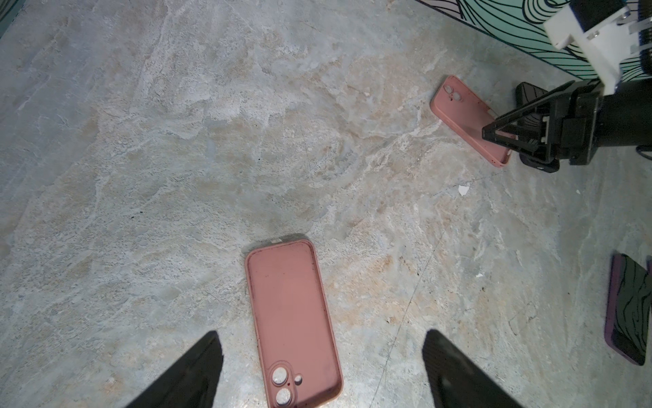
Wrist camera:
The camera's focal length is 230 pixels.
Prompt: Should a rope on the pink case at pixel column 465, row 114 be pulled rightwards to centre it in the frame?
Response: No.

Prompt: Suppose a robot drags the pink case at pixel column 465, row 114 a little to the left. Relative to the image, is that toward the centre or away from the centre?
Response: Toward the centre.

